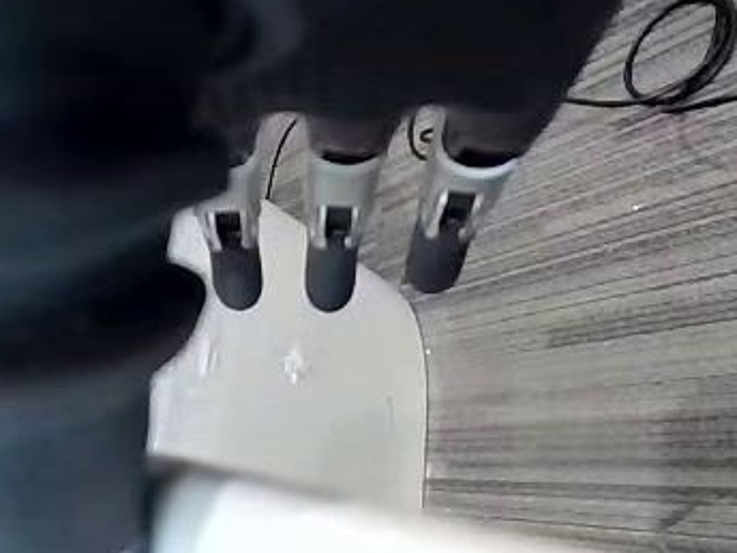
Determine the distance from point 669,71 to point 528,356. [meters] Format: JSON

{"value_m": 0.301}

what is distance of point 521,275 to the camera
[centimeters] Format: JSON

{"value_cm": 75.2}

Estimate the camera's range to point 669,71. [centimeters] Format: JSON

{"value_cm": 67.9}

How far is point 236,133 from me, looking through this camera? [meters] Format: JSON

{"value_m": 0.063}

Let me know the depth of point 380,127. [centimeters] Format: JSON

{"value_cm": 8.9}

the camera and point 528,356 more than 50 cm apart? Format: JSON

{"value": true}

